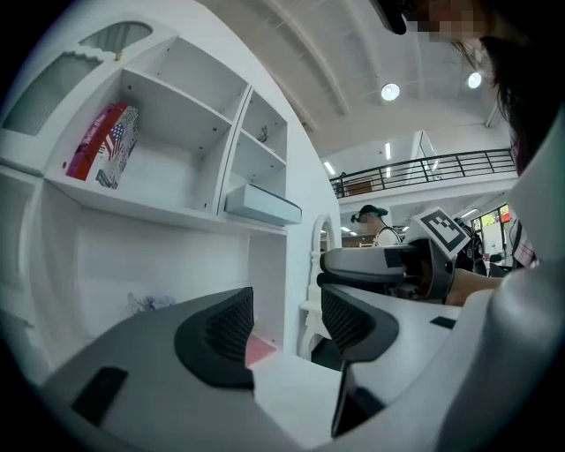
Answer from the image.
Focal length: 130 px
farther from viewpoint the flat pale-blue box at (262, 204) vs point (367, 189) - point (367, 189)
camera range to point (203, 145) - 43.4 centimetres
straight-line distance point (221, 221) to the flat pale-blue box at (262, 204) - 11.6 centimetres
